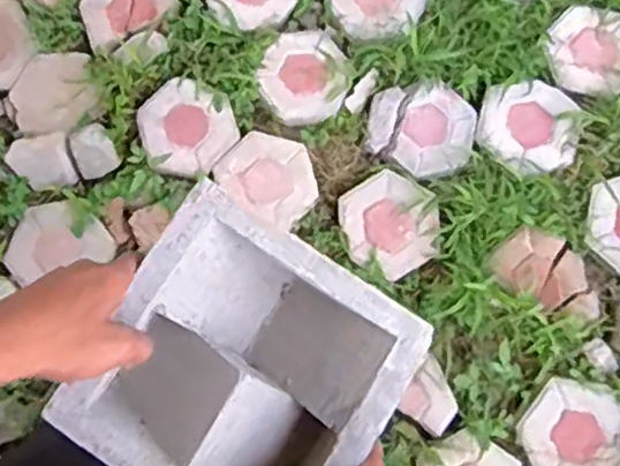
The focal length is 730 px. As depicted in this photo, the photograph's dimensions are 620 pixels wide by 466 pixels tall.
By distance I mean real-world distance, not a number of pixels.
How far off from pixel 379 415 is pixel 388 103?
3.532ft

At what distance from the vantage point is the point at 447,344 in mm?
1462

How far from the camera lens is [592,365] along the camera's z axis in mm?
1452

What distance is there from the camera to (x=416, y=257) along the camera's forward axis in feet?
4.820

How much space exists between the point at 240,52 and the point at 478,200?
57.6 centimetres

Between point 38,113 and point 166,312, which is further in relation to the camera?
point 38,113

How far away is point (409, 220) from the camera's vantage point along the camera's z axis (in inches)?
57.49

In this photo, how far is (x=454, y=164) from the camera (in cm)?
148.2

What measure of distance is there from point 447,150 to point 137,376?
105.4cm

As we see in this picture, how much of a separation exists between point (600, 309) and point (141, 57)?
1.056m

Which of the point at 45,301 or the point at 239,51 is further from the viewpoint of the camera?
the point at 239,51

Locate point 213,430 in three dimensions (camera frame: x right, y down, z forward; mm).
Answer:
(-68, 133, 512)

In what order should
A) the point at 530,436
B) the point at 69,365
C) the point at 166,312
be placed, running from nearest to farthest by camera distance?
1. the point at 69,365
2. the point at 166,312
3. the point at 530,436

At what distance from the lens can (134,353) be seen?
476 mm

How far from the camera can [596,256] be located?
4.881 ft

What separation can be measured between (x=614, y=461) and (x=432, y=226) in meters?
0.527

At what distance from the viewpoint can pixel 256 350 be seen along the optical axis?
0.575m

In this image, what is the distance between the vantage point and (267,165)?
148.6 cm

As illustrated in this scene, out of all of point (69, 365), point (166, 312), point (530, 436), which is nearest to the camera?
point (69, 365)

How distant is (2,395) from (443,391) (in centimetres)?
83.8

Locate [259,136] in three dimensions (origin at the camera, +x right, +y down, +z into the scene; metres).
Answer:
(-0.107, -0.204, 1.498)

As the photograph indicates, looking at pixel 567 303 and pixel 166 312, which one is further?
pixel 567 303

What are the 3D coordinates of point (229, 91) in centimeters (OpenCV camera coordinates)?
(-17.0, -29.8, 148.8)
